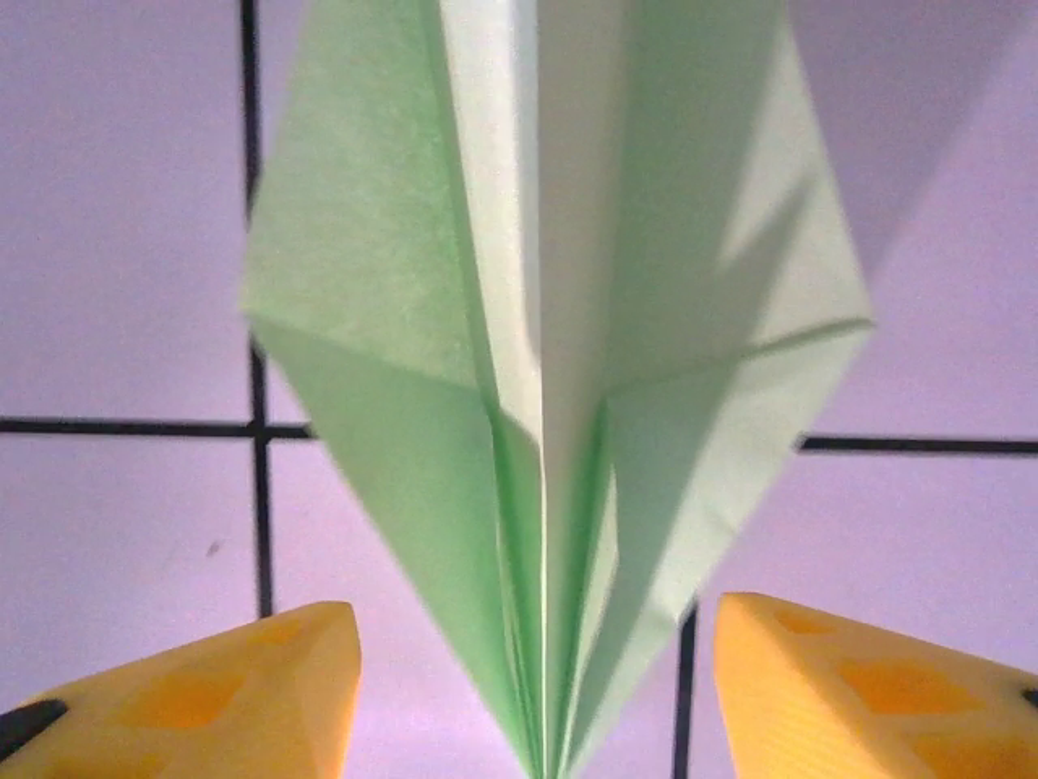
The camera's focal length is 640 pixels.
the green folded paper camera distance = 5.1 in
